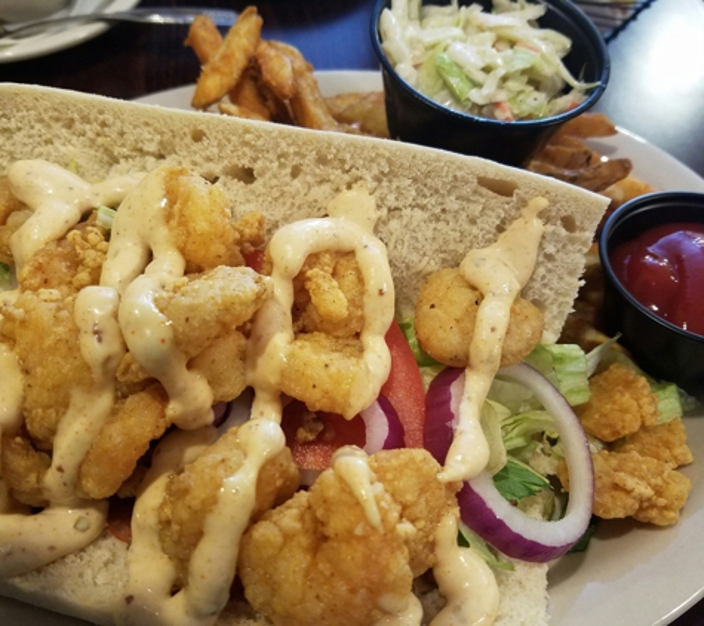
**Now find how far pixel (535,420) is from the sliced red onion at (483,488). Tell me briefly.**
It's about 3.4 cm.

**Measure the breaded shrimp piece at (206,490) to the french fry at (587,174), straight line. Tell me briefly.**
Around 19.1 cm, point to point.

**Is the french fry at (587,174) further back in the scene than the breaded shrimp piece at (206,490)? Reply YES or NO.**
YES

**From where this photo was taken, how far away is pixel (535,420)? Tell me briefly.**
It's about 28.0 cm away.

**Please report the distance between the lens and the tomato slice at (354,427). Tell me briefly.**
Looks like 26.3 cm.

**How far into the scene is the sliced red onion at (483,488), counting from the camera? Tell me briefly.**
It's roughly 25.7 cm from the lens.

